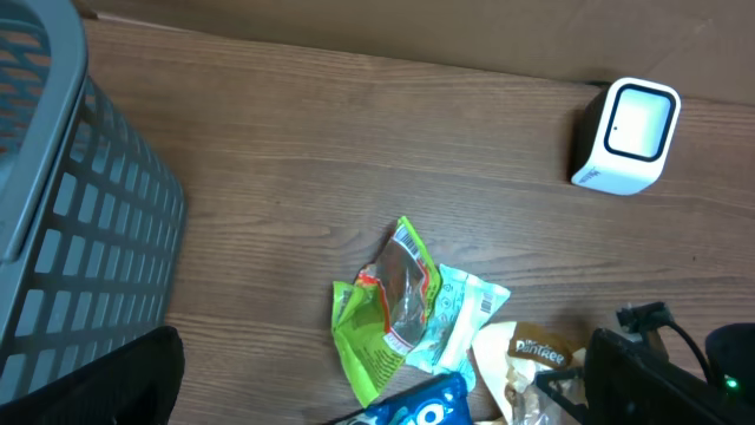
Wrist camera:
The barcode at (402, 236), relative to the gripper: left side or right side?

right

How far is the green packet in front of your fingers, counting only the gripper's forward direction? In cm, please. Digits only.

25.8

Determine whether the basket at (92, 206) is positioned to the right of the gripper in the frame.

Nope

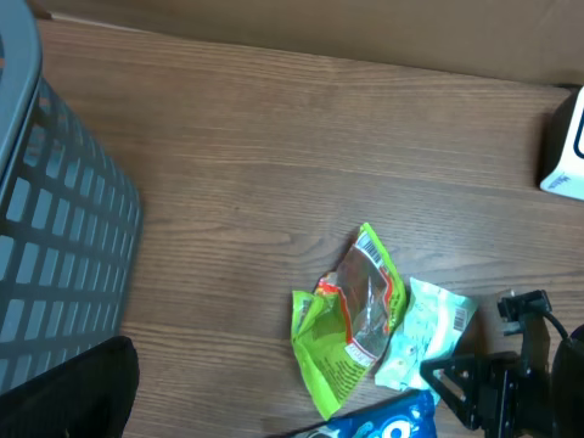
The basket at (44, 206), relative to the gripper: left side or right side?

left

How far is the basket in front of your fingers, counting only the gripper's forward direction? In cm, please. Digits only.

17.4

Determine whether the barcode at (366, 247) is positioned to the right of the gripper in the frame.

Yep

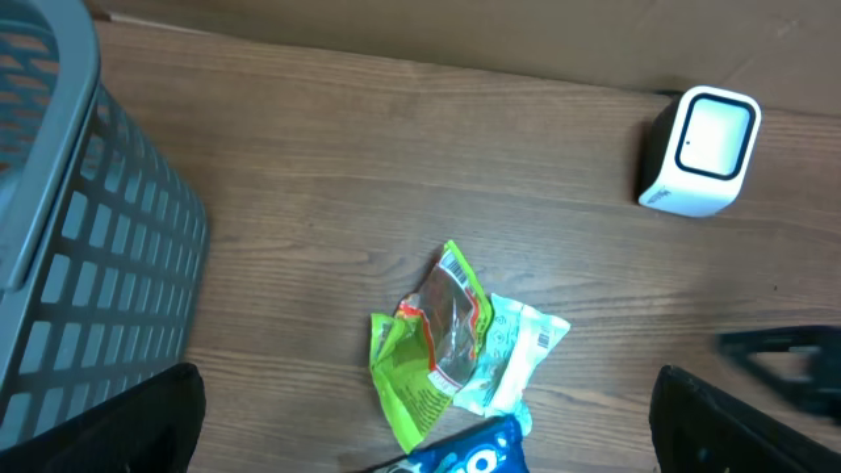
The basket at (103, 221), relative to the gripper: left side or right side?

left

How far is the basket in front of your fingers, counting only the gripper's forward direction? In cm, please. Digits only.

17.5

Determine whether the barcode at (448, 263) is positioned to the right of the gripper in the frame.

Yep

